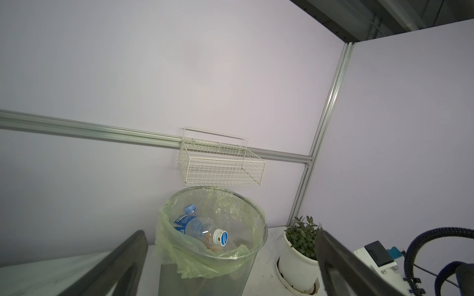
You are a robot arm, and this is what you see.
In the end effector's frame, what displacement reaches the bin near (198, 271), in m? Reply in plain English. The fingertips need to go 0.059 m to the left, 0.236 m down and 0.112 m forward.
